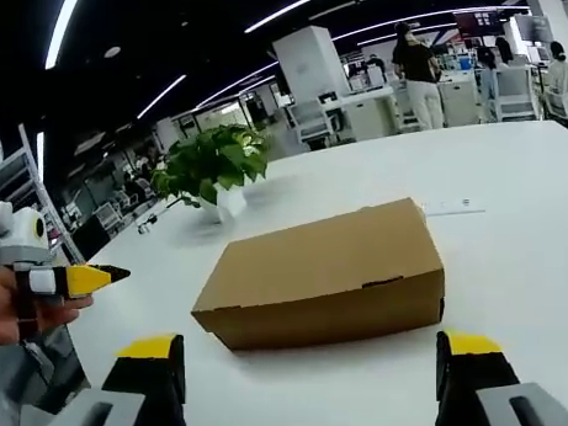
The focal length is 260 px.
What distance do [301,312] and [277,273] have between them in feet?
0.193

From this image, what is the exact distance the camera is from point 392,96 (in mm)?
2804

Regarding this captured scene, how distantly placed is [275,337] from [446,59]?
5910 millimetres

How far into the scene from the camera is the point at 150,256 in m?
0.840

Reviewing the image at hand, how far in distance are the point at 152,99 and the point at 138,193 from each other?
2276mm

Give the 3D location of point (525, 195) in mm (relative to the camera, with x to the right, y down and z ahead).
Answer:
(450, -41, 330)

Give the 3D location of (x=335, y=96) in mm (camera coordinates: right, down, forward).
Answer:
(990, -2347, 4768)

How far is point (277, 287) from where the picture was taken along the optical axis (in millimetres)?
278

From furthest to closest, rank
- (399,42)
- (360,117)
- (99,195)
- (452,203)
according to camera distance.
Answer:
(99,195) > (360,117) > (399,42) > (452,203)

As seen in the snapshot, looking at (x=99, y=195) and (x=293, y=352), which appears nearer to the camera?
(x=293, y=352)

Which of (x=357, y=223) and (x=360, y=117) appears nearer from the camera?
(x=357, y=223)

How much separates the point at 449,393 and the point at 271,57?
651.9 cm

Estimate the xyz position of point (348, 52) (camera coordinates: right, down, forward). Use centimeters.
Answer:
(146.1, -396.2, 534.1)

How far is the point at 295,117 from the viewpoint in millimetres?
3315

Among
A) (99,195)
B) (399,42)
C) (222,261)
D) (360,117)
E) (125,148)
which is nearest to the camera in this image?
(222,261)

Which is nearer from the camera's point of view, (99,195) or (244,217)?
(244,217)

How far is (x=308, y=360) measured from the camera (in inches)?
10.86

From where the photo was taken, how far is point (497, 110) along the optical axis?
1.654 metres

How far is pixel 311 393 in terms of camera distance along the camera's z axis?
0.767ft

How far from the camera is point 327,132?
10.494 feet

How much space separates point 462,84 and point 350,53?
13.782 ft

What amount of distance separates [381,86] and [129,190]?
588.0 centimetres

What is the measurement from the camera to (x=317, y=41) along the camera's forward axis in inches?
177.75
